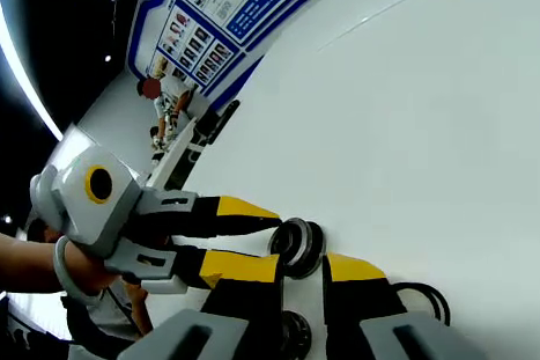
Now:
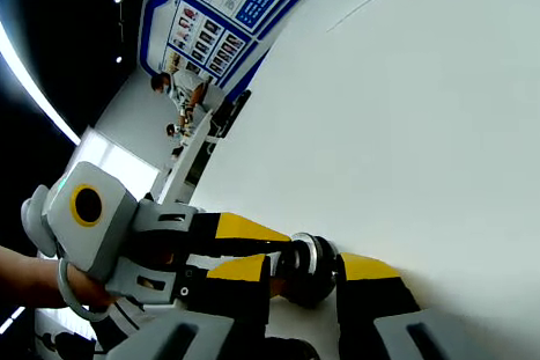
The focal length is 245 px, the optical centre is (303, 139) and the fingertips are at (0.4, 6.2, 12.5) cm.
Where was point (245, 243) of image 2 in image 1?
[241, 220]
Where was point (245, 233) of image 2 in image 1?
[242, 211]
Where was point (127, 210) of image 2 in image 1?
[133, 194]
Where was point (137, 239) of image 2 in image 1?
[139, 221]
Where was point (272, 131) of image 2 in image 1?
[263, 137]
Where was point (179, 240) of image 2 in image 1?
[182, 221]
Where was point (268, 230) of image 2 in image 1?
[263, 210]
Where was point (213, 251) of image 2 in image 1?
[211, 232]
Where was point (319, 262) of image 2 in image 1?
[309, 245]
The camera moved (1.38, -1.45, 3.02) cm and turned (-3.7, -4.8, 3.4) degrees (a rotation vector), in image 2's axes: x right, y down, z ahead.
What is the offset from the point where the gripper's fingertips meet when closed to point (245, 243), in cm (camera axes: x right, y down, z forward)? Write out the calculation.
In image 1: (241, 220)
Lens distortion: too large to triangulate
Estimated depth ~ 13.6 cm
Right of the camera ~ -3.5 cm
Down from the camera ~ 6.3 cm
From the fingertips = (right, down, depth) - fingertips = (-3.5, 6.3, 13.6) - (0.4, 6.2, 12.5) = (-3.9, 0.1, 1.1) cm
Is that point where the fingertips would close? maybe
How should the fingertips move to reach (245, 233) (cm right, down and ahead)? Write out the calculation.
In image 1: (242, 211)
Lens distortion: small
With the camera's turn undone = (242, 211) rotated by (3.7, 4.8, -3.4) degrees = (268, 196)
Disparity in y = 196 - 233 = -37 px
Pixels from centre = 196 - 139 = 57 px
Depth = (focal length * move down - pixels from centre * move ahead) / disparity = (245 * (-1.45) - 57 * 3.02) / (-37) = (-355.25 - 172.14) / (-37) = -527.39 / (-37) = 14.3 cm
Right of the camera ~ -3.6 cm
Down from the camera ~ 5.8 cm
From the fingertips = (right, down, depth) - fingertips = (-3.6, 5.8, 14.3) - (0.4, 6.2, 12.5) = (-4.0, -0.4, 1.8) cm
Is that point where the fingertips would close? no
